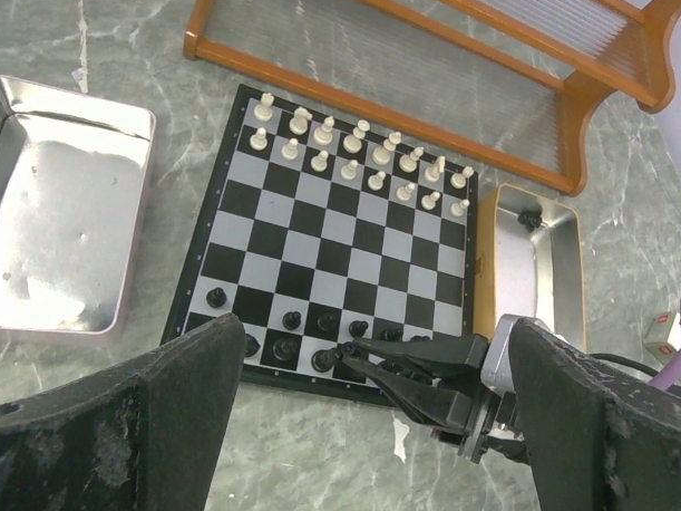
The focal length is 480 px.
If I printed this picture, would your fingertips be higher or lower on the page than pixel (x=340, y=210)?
Lower.

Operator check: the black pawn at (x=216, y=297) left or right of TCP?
Left.

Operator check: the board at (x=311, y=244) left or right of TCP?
Left.

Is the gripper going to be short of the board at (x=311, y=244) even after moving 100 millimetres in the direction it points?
Yes.

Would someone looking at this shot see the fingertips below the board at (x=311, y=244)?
Yes.

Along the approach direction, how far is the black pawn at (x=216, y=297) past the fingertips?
6 inches.

